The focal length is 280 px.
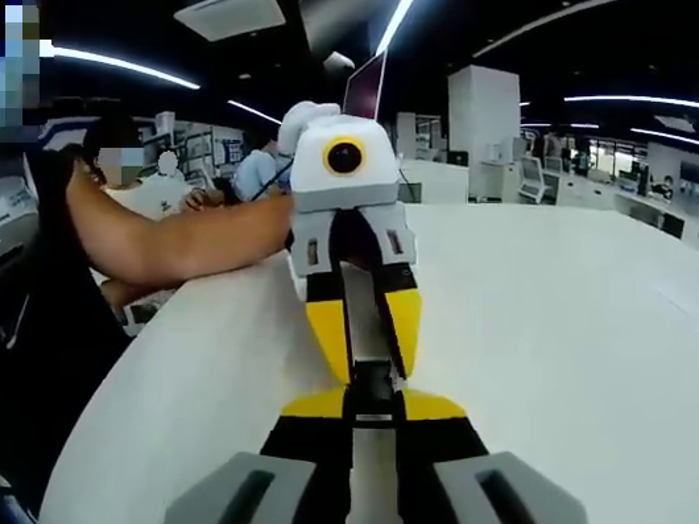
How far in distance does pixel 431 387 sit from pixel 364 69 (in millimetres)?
910

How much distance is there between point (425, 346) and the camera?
0.184 metres

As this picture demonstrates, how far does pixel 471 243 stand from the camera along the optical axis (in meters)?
0.368

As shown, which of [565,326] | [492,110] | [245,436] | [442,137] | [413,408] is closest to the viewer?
[413,408]

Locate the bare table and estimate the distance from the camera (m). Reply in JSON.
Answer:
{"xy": [587, 338], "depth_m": 0.153}

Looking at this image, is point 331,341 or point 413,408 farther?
point 331,341

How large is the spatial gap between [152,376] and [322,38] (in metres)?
1.198

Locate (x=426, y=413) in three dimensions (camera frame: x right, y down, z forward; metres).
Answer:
(0.026, 0.053, 0.083)

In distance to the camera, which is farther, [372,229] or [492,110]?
[492,110]

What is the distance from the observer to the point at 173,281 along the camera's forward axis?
30.3 centimetres

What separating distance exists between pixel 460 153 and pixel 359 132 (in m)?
4.996

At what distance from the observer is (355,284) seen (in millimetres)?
276

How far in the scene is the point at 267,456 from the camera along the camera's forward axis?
0.204ft

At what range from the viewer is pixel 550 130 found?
12.695 ft

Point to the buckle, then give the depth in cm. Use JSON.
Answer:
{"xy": [372, 387], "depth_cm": 11.9}

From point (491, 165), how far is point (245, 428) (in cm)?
478.7

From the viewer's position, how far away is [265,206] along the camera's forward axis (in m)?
0.311

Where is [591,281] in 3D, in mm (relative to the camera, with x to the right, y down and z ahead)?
(280, 21, 230)

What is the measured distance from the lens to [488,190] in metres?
4.153
